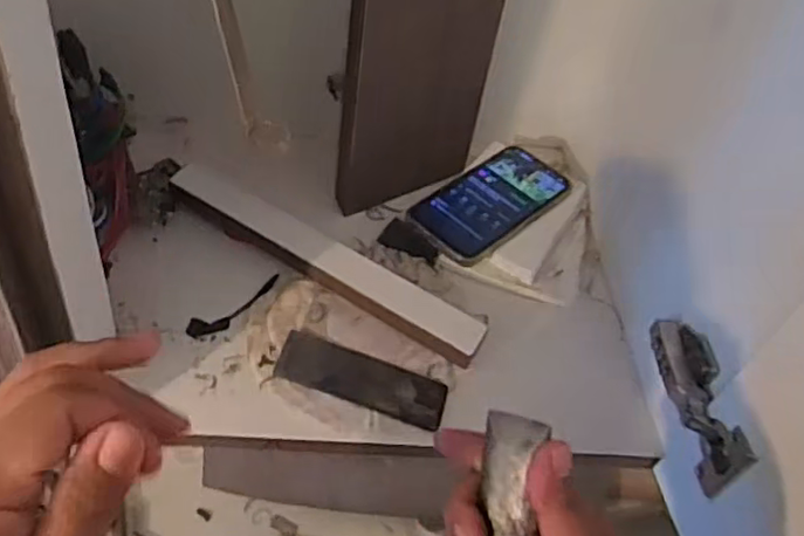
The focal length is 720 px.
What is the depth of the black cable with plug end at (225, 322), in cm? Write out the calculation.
Opposite edges: (185, 331), (276, 283)
Real size ~ 8.7 cm
Size in pixels = sqrt((276 - 185)**2 + (331 - 283)**2) = 103 px
Depth = focal length * real size / size in pixels = 720 * 8.7 / 103 = 60.8 cm
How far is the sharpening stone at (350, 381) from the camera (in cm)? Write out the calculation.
Opposite edges: (281, 349), (442, 411)
Real size ~ 13.7 cm
Size in pixels = sqrt((442 - 281)**2 + (411 - 349)**2) = 173 px
Depth = focal length * real size / size in pixels = 720 * 13.7 / 173 = 57.0 cm
